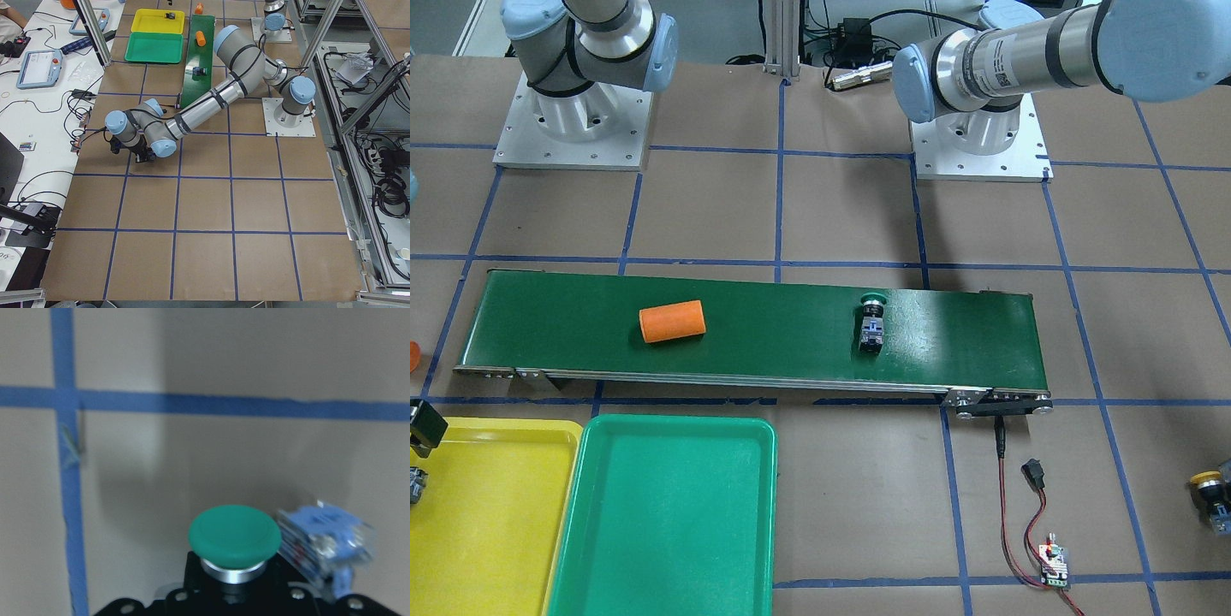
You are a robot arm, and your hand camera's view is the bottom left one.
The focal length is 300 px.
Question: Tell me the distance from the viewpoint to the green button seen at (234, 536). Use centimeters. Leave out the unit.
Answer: 12.6

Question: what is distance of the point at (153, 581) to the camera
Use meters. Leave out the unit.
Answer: 0.191

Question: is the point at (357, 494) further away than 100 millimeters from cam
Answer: yes

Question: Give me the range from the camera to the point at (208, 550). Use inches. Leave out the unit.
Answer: 4.8

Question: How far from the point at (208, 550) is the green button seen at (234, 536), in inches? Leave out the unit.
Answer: 0.5

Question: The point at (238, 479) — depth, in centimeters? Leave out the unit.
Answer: 17.5

